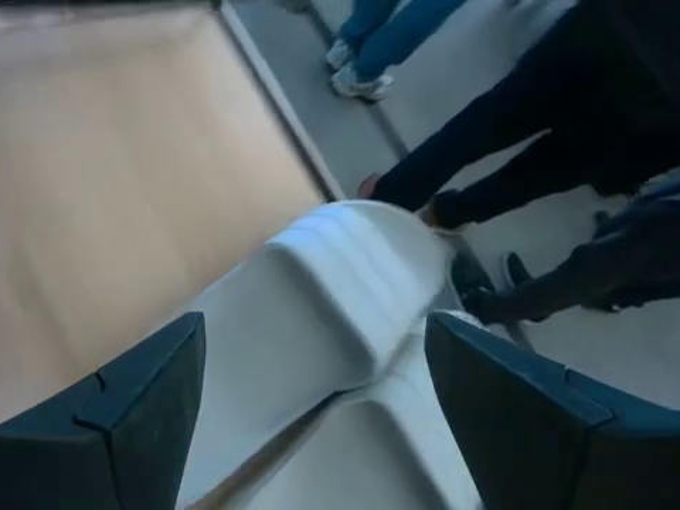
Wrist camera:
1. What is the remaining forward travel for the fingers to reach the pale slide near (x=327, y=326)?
~14 cm.
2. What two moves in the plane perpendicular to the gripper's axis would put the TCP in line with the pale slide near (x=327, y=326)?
1 cm right, then 8 cm down.
